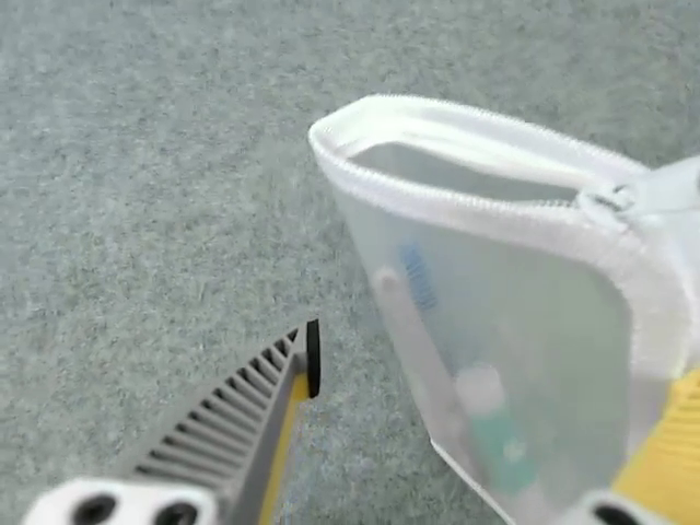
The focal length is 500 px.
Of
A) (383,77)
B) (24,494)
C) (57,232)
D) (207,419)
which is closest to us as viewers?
(207,419)

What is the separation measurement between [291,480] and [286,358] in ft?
0.639

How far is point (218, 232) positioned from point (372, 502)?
188 mm

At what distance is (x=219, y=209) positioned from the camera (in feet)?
1.078

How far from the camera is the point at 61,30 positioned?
362mm

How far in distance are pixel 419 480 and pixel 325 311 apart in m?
0.113

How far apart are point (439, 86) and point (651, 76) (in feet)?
0.567

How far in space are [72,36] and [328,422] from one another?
0.324 m

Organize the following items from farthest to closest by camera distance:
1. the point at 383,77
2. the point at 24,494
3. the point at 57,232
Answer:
the point at 383,77 → the point at 57,232 → the point at 24,494

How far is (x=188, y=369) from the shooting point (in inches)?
11.68

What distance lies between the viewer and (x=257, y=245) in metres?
0.323

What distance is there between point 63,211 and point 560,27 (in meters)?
0.393

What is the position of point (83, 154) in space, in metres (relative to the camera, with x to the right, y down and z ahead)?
(-0.169, -0.068, 0.333)

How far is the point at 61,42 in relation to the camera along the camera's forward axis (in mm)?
359

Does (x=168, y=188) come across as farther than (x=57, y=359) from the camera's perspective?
Yes

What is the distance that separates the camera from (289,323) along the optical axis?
1.014ft

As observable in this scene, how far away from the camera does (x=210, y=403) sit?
101mm

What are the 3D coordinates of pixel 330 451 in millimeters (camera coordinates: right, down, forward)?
(-4, 112, 290)

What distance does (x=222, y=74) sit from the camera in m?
0.361

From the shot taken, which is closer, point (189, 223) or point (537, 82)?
point (189, 223)

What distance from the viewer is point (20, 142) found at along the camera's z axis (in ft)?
1.090

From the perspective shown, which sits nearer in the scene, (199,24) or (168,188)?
(168,188)

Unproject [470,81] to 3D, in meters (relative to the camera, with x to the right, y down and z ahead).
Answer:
(0.100, -0.132, 0.375)
